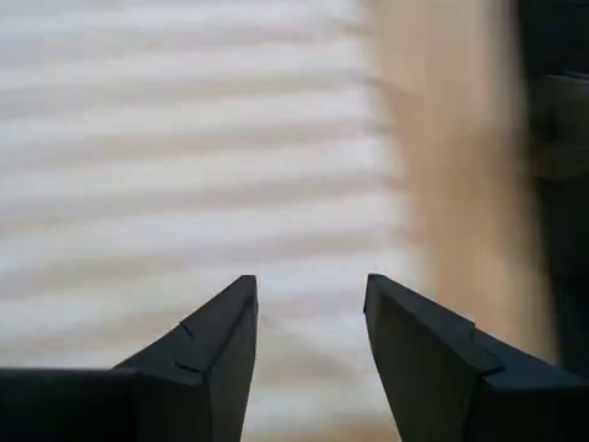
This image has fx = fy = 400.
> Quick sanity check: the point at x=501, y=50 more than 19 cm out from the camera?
Yes
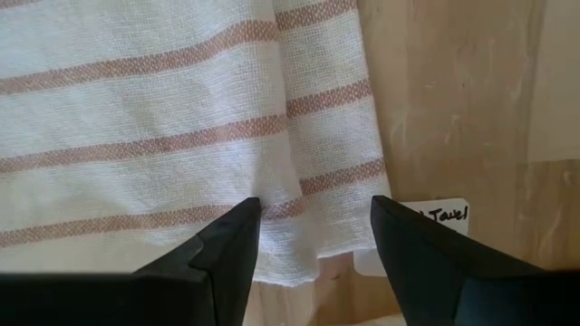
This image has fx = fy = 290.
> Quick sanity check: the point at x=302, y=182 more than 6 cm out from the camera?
Yes
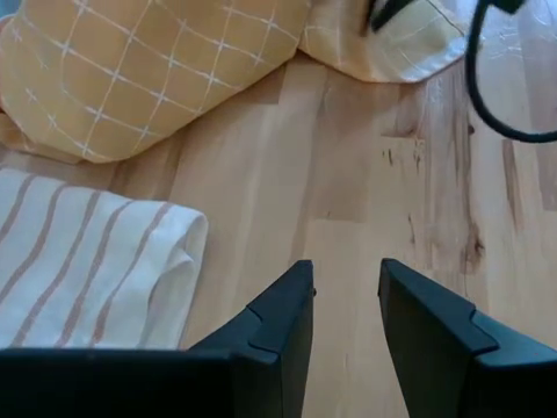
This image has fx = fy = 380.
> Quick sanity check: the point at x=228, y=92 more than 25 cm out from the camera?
Yes
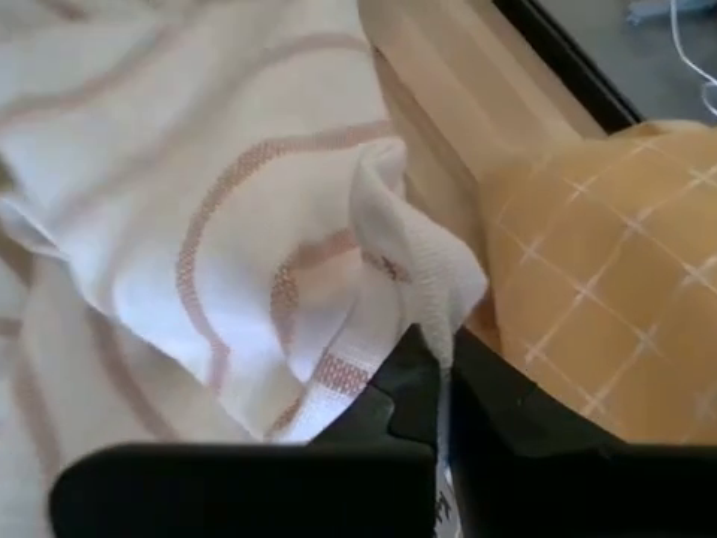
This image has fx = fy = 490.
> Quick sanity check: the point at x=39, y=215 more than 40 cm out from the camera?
No
